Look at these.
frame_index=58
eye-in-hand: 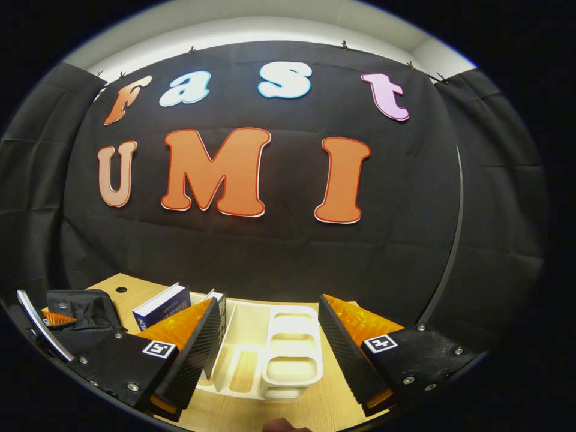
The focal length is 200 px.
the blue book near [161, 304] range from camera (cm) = 23.6
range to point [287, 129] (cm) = 51.5
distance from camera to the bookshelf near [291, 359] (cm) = 23.1
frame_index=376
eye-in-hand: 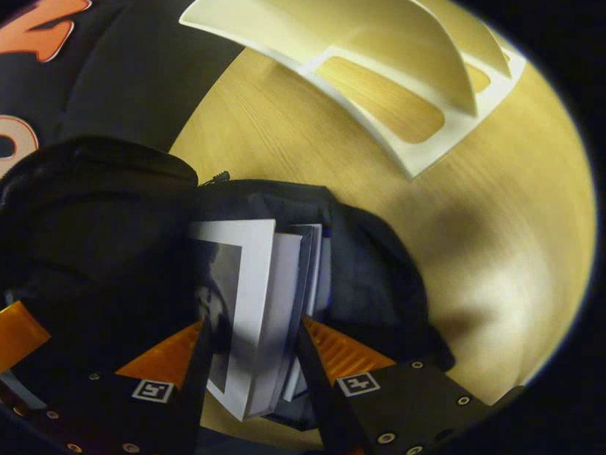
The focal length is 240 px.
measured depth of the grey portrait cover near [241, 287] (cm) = 12.4
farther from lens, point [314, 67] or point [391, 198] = point [314, 67]
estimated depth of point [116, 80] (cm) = 27.2
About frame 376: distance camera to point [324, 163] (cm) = 21.2
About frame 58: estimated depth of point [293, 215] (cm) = 57.1
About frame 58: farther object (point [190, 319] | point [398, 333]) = point [190, 319]
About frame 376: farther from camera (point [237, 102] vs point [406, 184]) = point [237, 102]
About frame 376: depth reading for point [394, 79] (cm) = 16.4
